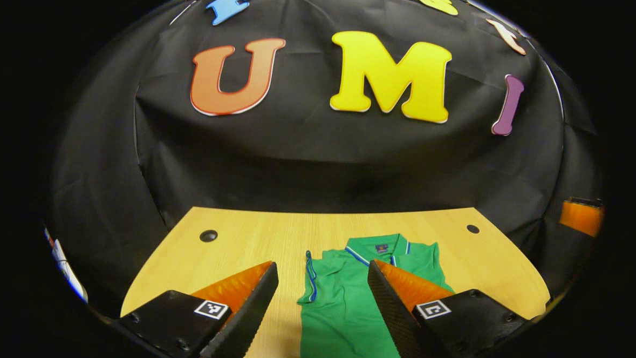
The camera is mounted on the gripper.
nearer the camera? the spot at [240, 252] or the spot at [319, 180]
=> the spot at [240, 252]
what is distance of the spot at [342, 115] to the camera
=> 39.6 centimeters
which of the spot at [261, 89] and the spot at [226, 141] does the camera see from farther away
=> the spot at [226, 141]
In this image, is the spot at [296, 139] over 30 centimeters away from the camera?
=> yes
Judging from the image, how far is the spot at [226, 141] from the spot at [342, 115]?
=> 31.6 centimeters
